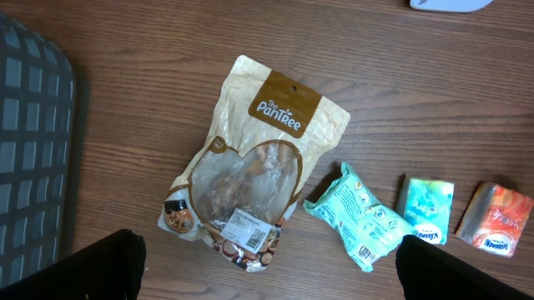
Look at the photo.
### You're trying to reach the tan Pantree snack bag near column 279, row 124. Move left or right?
right

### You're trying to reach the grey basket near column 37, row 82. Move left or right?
left

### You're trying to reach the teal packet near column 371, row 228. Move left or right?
right

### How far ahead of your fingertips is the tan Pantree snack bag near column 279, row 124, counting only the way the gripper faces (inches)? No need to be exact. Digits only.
9

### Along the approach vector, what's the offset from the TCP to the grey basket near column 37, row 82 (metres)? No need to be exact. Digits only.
0.18

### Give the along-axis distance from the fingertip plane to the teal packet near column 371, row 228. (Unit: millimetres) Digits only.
169

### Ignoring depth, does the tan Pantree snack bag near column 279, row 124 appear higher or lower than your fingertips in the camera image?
higher

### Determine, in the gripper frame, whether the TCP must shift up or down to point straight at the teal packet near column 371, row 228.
down

